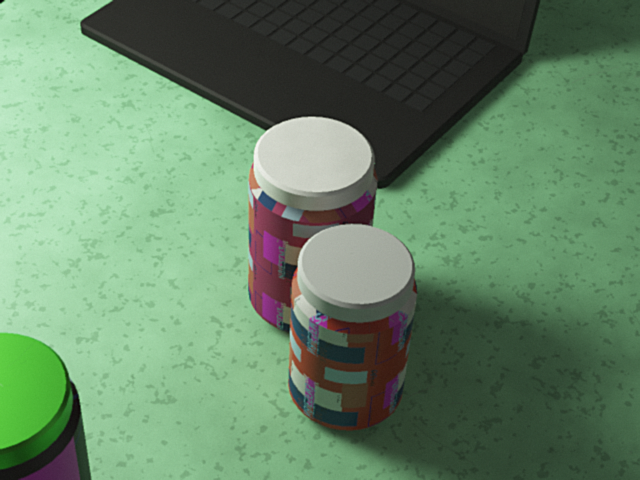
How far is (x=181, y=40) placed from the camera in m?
1.01

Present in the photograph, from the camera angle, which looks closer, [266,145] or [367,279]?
[367,279]

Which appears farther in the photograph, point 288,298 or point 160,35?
point 160,35

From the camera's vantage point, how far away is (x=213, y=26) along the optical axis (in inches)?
40.47

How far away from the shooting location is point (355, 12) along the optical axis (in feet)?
3.45

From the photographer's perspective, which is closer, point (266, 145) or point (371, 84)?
point (266, 145)

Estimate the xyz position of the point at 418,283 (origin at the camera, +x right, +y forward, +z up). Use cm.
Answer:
(6.7, 84.8, -3.0)

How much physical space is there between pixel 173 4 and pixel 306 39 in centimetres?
12.0

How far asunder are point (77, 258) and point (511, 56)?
0.40m

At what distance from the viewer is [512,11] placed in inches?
39.67

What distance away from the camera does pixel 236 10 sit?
1.04m

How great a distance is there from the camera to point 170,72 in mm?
985

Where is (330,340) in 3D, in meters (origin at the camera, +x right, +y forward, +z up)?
(0.006, 0.697, -0.056)

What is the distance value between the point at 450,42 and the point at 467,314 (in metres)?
0.29

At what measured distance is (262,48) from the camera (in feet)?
3.31

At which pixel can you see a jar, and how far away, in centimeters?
(351, 326), 68.9 centimeters

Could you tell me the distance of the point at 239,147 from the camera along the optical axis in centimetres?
94.0

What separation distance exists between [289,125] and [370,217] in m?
0.07
